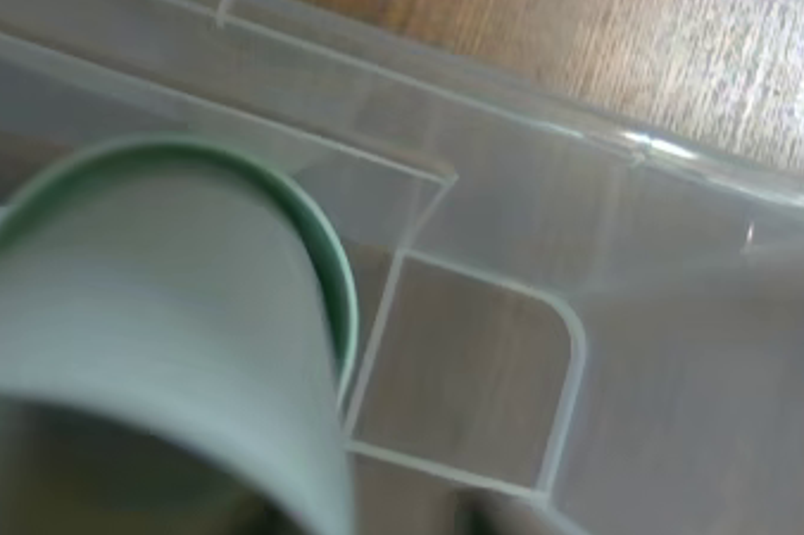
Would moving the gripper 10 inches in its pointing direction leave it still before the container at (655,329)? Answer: No.
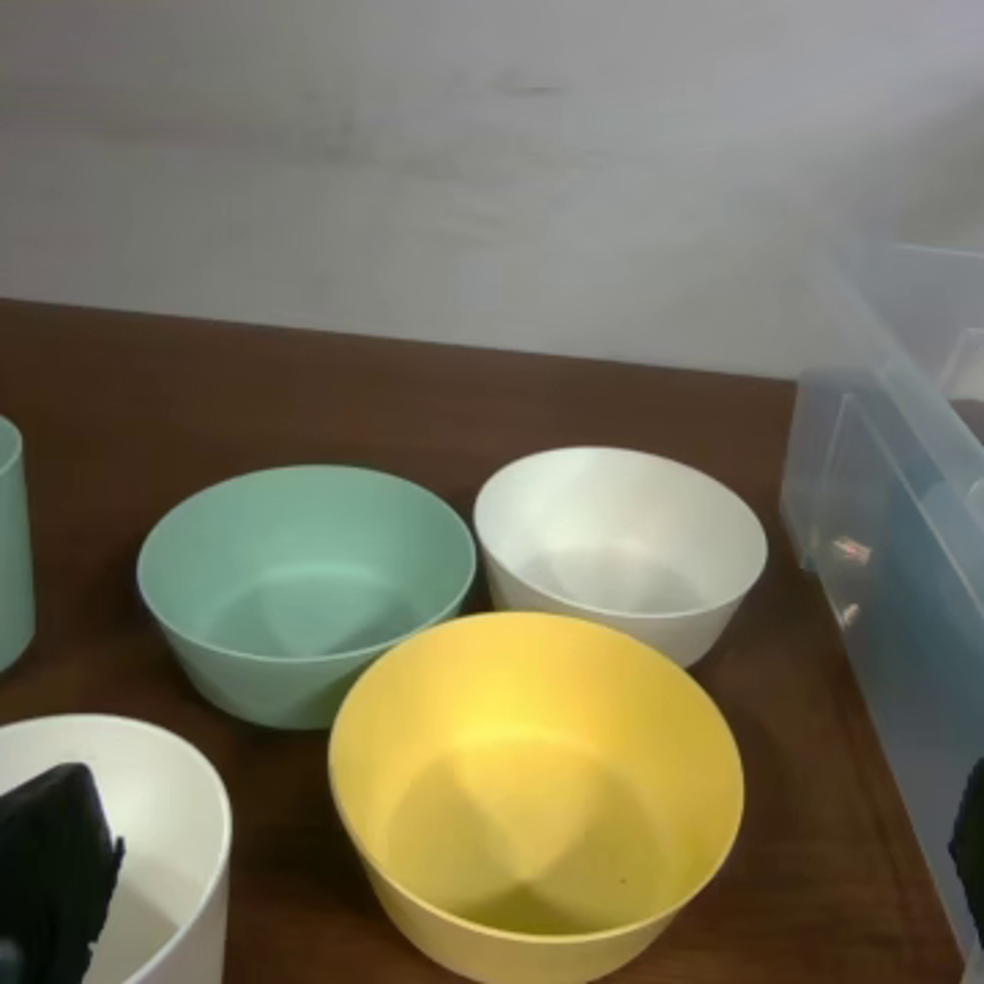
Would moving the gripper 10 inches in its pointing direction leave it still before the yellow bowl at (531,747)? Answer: No.
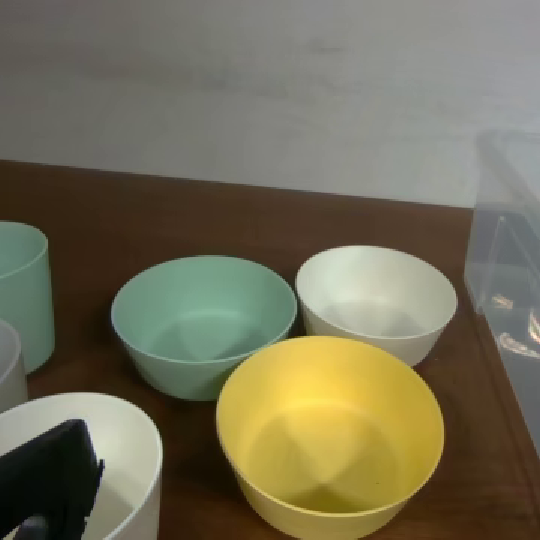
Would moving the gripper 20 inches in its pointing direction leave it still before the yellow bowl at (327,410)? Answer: No.
